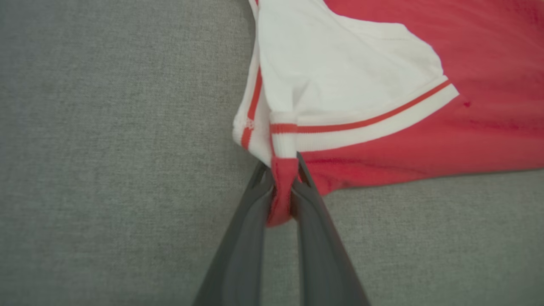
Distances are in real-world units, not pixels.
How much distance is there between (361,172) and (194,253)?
10.5cm

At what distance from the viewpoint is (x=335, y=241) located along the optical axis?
63 millimetres

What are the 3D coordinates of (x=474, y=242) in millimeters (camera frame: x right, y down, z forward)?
(133, 63, 130)

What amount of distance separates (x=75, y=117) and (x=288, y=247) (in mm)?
138

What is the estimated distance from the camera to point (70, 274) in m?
0.09

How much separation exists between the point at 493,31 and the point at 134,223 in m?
0.34

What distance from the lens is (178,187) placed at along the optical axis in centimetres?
10.9

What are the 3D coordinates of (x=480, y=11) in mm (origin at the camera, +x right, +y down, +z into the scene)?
(212, -138, 199)

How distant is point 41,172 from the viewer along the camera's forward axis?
0.10 metres

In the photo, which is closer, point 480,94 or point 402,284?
point 402,284

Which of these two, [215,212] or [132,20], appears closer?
[215,212]

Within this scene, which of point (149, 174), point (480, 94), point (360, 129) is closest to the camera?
point (149, 174)

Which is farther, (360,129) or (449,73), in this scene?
(449,73)

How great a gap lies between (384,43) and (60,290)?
0.802 feet

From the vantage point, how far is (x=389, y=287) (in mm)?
116

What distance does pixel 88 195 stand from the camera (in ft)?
0.33

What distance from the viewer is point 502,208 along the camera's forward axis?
5.46 inches

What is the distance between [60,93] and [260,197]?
0.445 ft

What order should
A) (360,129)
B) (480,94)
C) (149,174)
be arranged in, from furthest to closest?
1. (480,94)
2. (360,129)
3. (149,174)

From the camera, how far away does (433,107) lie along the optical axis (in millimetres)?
145

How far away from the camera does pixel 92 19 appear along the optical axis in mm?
137

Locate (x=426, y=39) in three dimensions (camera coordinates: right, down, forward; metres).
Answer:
(0.127, -0.088, 0.167)

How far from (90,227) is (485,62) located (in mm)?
306
